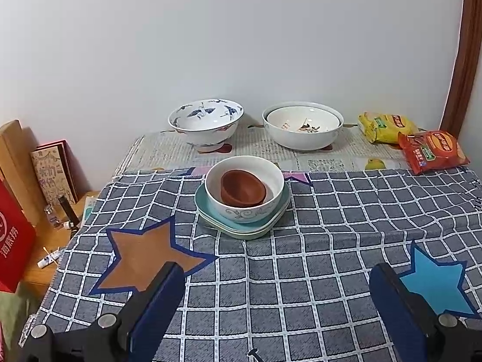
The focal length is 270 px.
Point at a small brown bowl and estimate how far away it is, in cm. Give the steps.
Position in the image: (241, 189)
Opposite edges: (220, 188), (265, 188)
Size in the image = 265 − 220 = 45 px
Real size ≈ 7.4 cm
Depth = focal length × real size ÷ size in the image = 270 × 7.4 ÷ 45 = 44.4 cm
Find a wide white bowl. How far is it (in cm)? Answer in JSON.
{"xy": [294, 116], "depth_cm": 69.8}
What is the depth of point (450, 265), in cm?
36.6
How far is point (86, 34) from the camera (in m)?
0.490
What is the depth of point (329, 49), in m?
0.628
